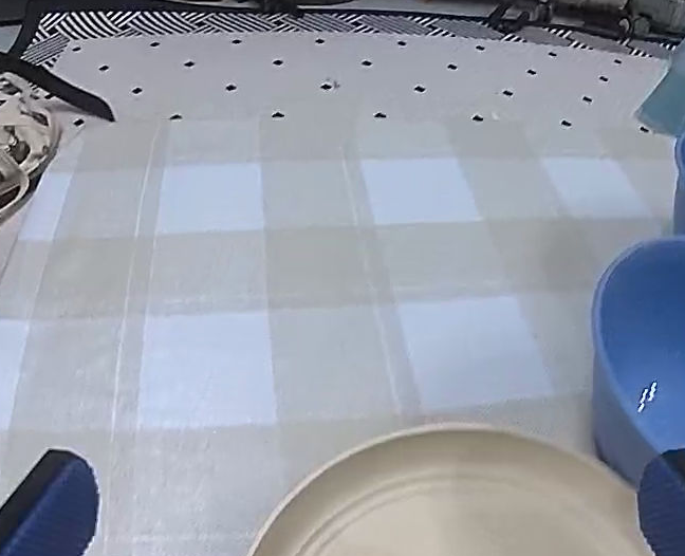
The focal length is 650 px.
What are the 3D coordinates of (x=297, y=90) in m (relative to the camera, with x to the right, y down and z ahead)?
(-0.091, -0.375, 1.261)

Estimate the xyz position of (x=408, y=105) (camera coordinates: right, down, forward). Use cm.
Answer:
(12.9, -34.1, 124.5)

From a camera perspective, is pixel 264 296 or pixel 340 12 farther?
pixel 340 12

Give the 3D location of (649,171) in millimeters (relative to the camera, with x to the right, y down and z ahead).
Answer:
(263, -90, 507)

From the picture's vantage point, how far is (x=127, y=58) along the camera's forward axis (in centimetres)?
133.6

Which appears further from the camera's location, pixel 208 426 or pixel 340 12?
pixel 340 12

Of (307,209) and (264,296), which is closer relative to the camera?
(264,296)

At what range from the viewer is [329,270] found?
0.400 meters

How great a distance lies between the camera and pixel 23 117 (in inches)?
39.72

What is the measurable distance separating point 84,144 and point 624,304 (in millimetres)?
412

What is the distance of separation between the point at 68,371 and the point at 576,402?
281 millimetres

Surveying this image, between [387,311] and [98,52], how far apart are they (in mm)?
1262

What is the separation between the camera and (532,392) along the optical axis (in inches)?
13.47

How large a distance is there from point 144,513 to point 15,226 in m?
0.802

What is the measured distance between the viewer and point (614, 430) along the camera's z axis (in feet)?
0.823

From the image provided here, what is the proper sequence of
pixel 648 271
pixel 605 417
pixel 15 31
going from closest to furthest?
pixel 605 417
pixel 648 271
pixel 15 31

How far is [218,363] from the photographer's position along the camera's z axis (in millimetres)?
346

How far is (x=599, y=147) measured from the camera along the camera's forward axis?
1.735 ft

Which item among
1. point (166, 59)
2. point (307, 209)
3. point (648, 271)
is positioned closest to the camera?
point (648, 271)

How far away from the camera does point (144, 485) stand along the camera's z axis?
29.0 centimetres

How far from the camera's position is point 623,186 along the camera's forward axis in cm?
48.8

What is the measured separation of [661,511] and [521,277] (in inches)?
12.44

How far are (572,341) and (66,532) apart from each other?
0.329 metres
